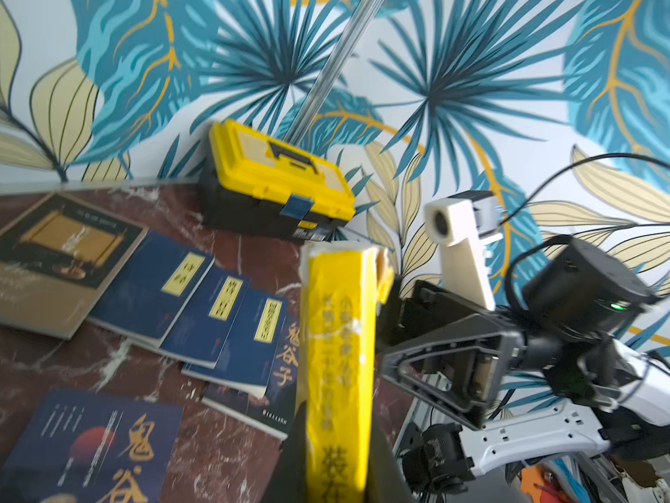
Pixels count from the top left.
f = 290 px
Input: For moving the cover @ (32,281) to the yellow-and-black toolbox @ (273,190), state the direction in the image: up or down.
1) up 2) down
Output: 1)
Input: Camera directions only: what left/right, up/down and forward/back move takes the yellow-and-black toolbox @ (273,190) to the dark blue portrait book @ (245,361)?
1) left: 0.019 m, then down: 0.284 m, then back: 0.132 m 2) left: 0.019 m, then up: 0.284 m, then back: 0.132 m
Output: 1)
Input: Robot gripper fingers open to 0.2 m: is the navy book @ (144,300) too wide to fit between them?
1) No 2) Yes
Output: 1)
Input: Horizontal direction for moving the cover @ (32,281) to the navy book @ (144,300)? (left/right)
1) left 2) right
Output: 2)
